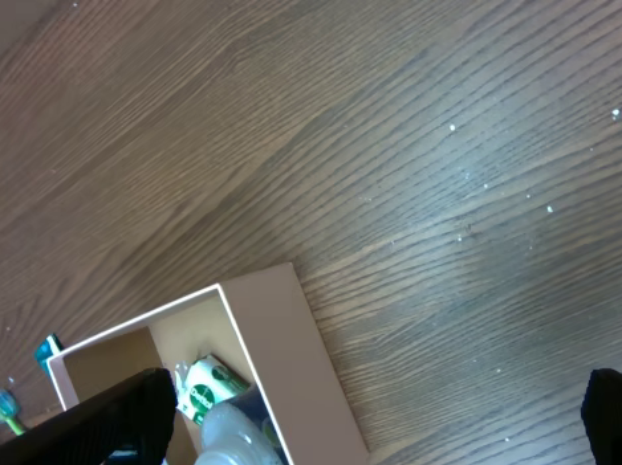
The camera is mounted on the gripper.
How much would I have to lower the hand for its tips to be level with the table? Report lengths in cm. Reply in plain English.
The tips are 26.1 cm up.
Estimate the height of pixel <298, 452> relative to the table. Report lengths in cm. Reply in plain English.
Its height is 9.2 cm.
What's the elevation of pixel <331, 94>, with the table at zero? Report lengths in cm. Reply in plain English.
It's 0.0 cm up.
